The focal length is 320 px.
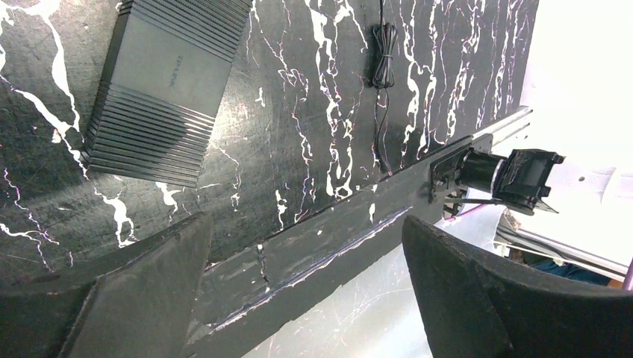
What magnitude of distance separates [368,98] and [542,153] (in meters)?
0.280

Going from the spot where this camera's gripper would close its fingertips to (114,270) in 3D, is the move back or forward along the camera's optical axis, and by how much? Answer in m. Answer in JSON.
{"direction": "back", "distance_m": 0.068}

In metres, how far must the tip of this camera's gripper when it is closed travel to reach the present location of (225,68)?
0.125

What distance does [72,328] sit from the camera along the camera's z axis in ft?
0.209

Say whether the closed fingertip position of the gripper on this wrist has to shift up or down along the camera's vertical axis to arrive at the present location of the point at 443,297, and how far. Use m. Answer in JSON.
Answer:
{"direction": "down", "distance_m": 0.020}

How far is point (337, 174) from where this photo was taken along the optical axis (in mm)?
354

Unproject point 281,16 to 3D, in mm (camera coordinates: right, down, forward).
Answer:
(-24, -133, 257)

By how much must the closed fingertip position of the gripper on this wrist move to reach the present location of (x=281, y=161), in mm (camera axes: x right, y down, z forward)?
(-24, -37, 150)

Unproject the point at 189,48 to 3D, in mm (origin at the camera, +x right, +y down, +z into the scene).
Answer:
(-74, -81, 196)

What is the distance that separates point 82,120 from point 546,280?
234 millimetres

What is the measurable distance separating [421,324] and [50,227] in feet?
2.098

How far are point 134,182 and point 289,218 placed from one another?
14.9 centimetres

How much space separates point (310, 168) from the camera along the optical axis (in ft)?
1.067

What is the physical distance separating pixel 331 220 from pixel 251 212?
0.112 meters

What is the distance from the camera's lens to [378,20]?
32.9cm

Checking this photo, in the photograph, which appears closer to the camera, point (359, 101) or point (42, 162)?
point (42, 162)

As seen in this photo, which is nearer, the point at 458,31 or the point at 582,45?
the point at 458,31

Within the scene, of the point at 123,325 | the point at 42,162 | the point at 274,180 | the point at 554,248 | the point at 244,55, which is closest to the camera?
the point at 123,325

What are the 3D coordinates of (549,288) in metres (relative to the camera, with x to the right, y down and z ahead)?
(0.049, 0.022, 0.065)

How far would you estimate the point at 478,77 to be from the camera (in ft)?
1.652

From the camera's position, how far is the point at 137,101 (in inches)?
7.38

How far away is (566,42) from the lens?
604 millimetres

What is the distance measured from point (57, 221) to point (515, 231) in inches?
35.00

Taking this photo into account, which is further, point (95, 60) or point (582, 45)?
point (582, 45)

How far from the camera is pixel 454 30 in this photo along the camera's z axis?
1.391ft

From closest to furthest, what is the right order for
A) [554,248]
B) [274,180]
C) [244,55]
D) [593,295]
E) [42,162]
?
[593,295] → [42,162] → [244,55] → [274,180] → [554,248]

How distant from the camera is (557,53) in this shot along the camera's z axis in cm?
62.0
